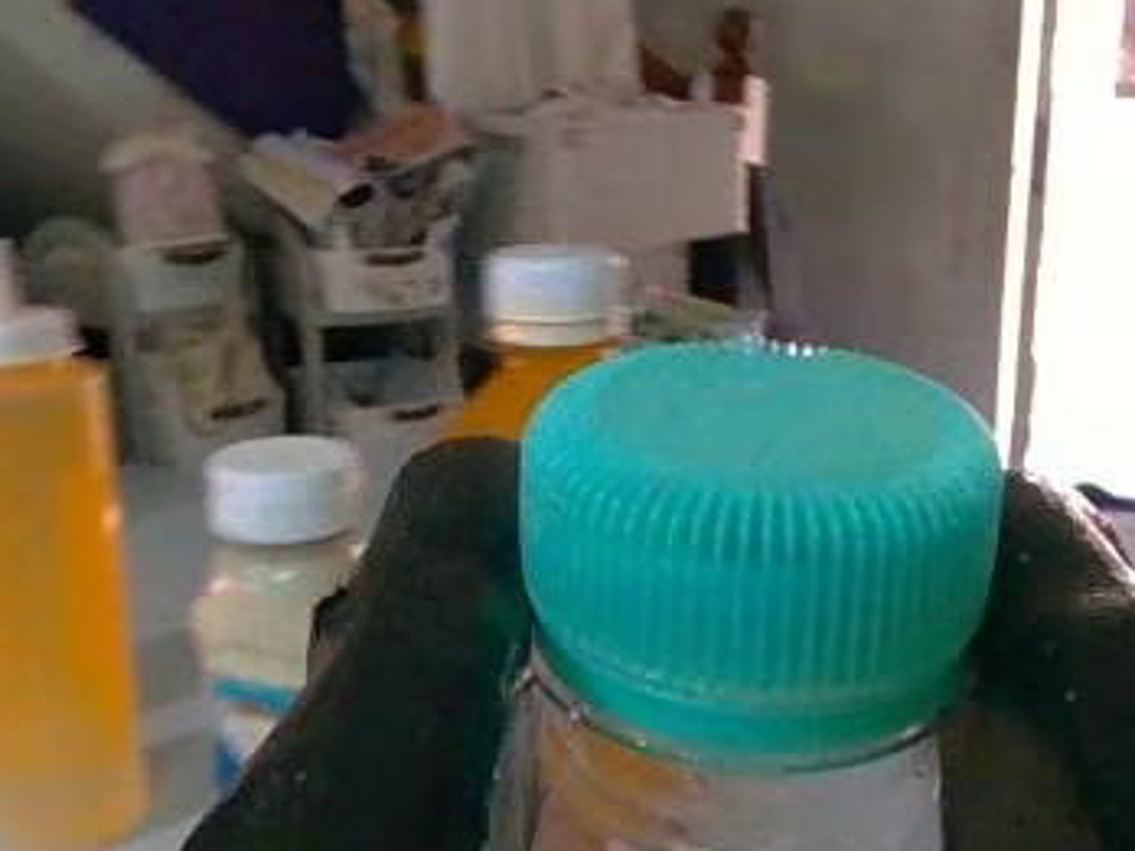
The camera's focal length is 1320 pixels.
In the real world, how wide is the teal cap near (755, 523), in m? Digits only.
0.027
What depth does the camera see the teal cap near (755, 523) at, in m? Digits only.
0.070
